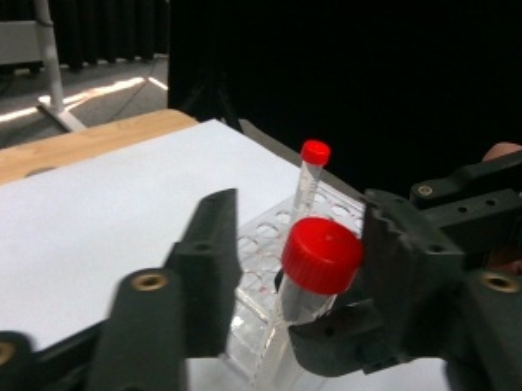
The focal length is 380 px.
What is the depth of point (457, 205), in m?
0.140
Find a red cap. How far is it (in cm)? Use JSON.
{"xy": [324, 248], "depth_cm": 9.9}
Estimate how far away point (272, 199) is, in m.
0.443
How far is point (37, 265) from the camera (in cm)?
30.9
